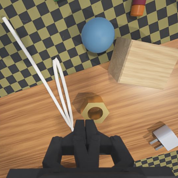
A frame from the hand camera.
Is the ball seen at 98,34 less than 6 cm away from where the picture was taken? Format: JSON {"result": false}
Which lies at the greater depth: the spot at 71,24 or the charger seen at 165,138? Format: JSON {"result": "charger seen at 165,138"}
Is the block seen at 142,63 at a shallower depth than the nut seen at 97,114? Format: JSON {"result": true}
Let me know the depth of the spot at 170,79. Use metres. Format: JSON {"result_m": 0.223}
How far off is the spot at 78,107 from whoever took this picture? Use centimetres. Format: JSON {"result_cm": 22.5}
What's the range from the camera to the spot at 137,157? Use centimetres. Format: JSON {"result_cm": 29.4}
